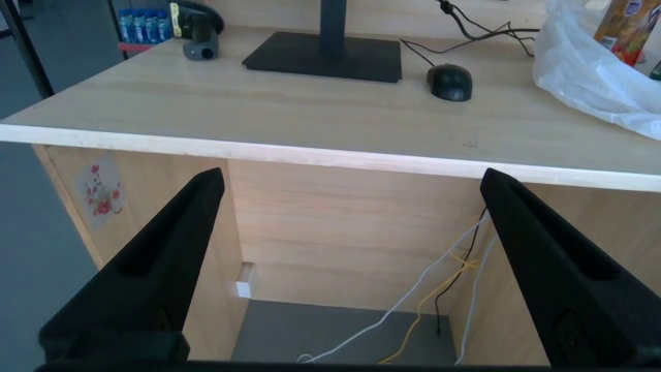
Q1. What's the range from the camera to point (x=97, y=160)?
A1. About 40.9 centimetres.

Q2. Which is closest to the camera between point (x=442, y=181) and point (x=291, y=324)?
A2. Point (x=442, y=181) is nearer the lens.

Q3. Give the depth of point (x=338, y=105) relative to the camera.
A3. 37.2 centimetres or so.

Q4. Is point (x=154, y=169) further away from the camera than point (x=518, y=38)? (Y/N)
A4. N

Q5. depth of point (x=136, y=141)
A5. About 28.6 centimetres from the camera.

